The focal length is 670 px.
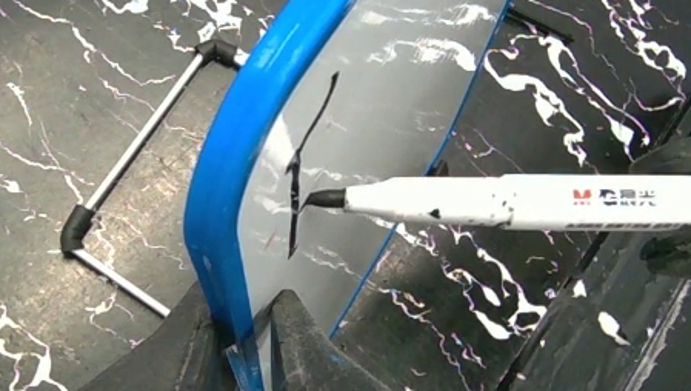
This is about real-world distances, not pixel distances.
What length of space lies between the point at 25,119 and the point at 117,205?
0.229 ft

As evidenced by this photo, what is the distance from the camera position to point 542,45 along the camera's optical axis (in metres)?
0.49

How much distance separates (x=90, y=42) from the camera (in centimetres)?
37.4

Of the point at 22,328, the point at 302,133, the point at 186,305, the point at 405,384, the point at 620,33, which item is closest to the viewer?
the point at 302,133

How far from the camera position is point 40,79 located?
14.08 inches

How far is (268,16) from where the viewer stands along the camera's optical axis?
0.42 metres

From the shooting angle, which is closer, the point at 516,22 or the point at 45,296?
the point at 45,296

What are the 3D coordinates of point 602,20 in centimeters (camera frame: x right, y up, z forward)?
(18.5, 12.7, 51.9)

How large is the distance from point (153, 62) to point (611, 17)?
0.34 m

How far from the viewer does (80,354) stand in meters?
0.33

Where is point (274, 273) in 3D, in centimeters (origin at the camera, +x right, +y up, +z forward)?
(-1.3, -1.4, 12.3)

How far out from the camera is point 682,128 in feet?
1.70

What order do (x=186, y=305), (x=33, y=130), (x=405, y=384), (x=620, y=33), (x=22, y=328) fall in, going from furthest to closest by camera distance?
(x=620, y=33) > (x=405, y=384) > (x=33, y=130) > (x=22, y=328) > (x=186, y=305)

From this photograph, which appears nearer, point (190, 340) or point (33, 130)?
point (190, 340)

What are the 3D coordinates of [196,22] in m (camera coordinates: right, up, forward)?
(-0.092, 0.106, 0.401)

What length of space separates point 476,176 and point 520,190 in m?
0.33

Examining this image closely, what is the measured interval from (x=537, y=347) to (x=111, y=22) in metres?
0.33

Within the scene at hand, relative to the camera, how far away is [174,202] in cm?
36.7

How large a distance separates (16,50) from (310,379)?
0.34 meters

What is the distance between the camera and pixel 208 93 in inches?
15.44

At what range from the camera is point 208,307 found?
0.394ft

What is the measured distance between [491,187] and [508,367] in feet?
1.05

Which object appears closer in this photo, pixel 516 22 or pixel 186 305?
pixel 186 305
